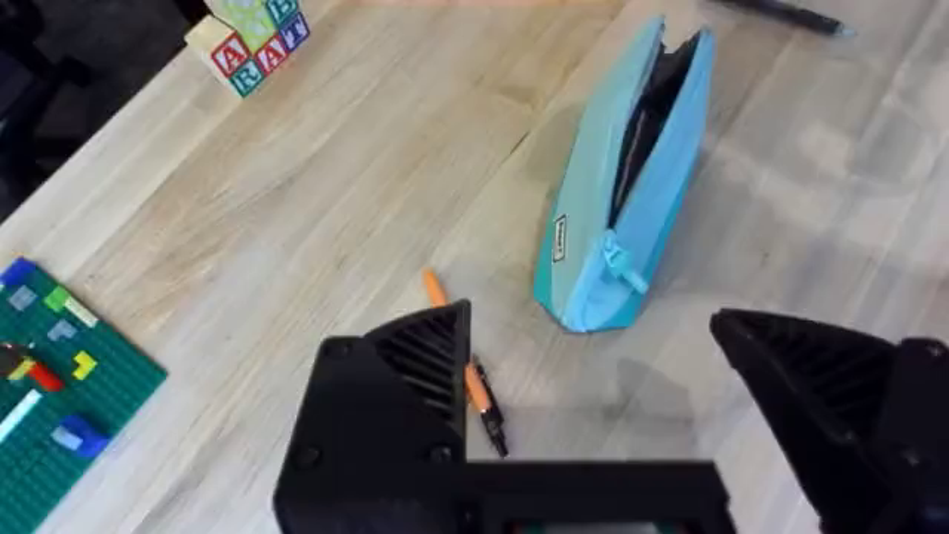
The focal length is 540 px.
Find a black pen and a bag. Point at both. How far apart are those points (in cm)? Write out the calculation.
Black pen: pixel (832, 28), depth ≈ 47.0 cm
Bag: pixel (625, 245), depth ≈ 33.9 cm
Difference in the image plane ≈ 29.2 cm
Depth difference = 47.0 - 33.9 = 13.1 cm
Distance = sqrt(difference in the image plane^2 + depth difference^2) = sqrt(29.2^2 + 13.1^2) = 32.0 cm
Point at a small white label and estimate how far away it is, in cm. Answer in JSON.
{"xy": [561, 220], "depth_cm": 37.5}
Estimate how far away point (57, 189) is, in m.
0.463
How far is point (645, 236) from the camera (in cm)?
36.5
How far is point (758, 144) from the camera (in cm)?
44.5
